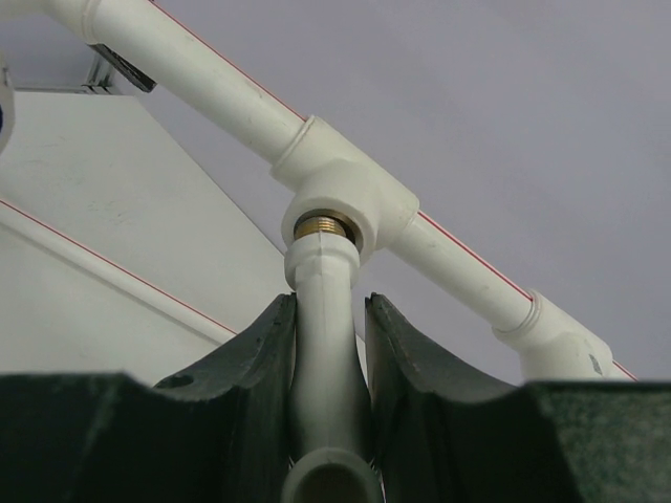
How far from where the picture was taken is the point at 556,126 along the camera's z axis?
537mm

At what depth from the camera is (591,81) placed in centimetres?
50.7

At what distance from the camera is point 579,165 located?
0.540 meters

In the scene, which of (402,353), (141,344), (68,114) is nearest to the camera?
(402,353)

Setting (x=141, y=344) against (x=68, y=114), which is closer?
(x=141, y=344)

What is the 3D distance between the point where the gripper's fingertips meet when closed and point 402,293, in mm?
571

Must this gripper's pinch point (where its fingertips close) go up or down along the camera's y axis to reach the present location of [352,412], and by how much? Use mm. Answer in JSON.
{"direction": "down", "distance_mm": 22}

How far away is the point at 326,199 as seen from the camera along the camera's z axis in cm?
16.0

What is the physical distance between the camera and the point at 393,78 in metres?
0.603

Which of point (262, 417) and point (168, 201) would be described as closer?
point (262, 417)

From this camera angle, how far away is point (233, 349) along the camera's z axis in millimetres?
93

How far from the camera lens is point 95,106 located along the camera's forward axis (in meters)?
0.716

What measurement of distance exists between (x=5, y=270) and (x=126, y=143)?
1.103 ft

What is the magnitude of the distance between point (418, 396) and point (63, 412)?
1.80 inches

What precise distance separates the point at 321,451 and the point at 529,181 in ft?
1.881

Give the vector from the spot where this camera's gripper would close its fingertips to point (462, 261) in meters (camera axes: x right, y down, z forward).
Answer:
(0.066, -0.015, 0.061)

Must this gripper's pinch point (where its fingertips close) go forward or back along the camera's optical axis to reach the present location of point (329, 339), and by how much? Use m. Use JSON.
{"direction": "back", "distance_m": 0.032}

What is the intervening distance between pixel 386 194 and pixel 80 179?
568 millimetres

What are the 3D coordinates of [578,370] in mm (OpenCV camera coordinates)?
(123, 58, 207)

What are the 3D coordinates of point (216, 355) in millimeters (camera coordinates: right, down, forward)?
(-27, 22, 91)

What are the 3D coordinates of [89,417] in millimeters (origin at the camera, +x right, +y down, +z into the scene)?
(-20, 13, 32)

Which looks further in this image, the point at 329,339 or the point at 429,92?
the point at 429,92

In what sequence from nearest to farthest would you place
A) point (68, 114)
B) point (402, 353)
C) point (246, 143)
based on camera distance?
point (402, 353) < point (246, 143) < point (68, 114)

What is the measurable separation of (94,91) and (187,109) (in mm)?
187

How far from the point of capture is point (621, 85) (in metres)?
0.496

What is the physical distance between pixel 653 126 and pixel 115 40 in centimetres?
58.5

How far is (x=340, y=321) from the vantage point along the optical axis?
0.124 metres
